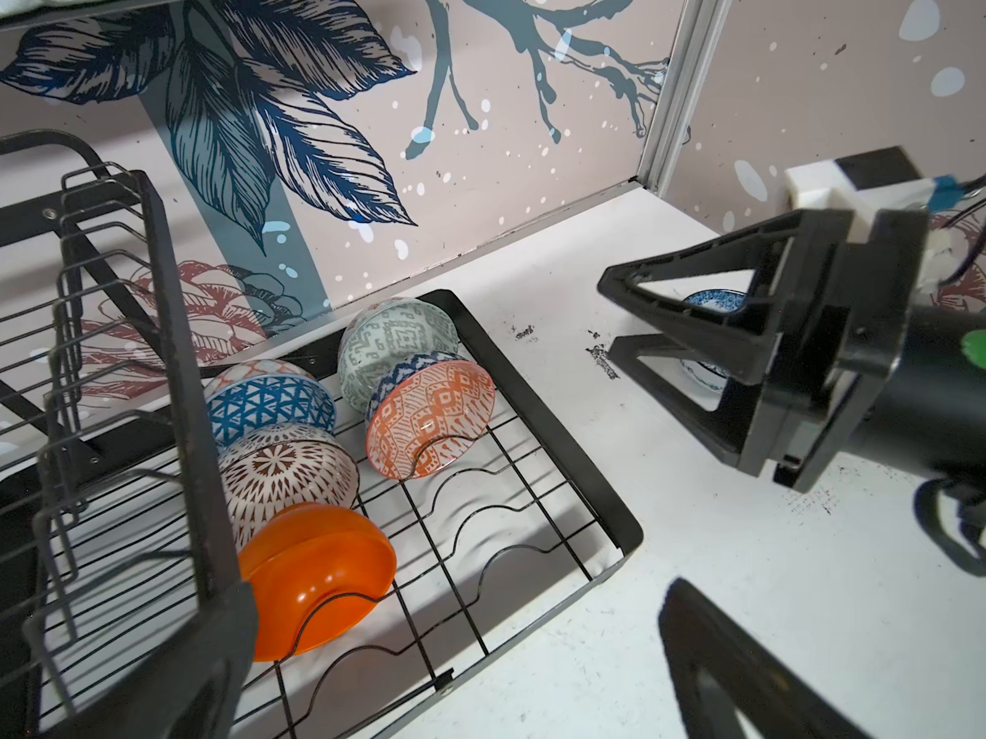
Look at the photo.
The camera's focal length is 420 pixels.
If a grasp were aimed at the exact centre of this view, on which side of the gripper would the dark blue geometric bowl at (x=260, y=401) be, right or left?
Left.
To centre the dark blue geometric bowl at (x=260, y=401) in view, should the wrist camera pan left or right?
Left.
